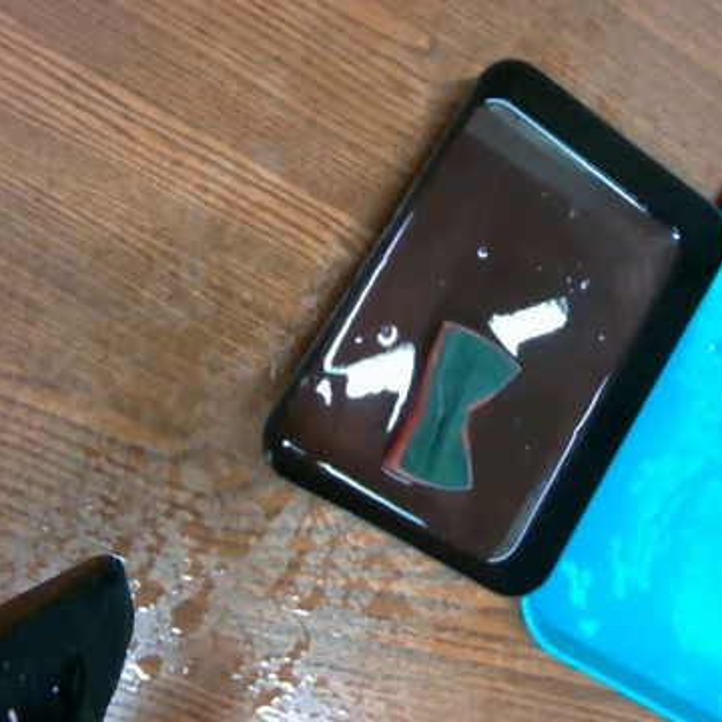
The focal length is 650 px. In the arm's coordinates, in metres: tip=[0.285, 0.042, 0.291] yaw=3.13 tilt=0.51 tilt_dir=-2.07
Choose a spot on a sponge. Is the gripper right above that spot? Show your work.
Sponge: pixel (470, 370)
Where the gripper would land: (316, 414)
Gap right in the image: about 0.094 m
Gap up in the image: about 0.027 m
Image right, in the arm's axes = (cos(yaw), sin(yaw)) = (cos(3.13), sin(3.13)) = (-1.000, 0.012)
Image up, in the arm's axes = (-sin(yaw), cos(yaw)) = (-0.012, -1.000)
Move = gap right * image right + gap up * image up = 0.094 * (-1.000, 0.012) + 0.027 * (-0.012, -1.000) = (-0.094, -0.026) m
New position = tip + move = (0.285, 0.042) + (-0.094, -0.026) = (0.191, 0.016) m
Length of the move = sqrt((-0.094)^2 + (-0.026)^2) = 0.098 m
Lined up (within 0.02 m)? 0.098 >= 0.02, so no
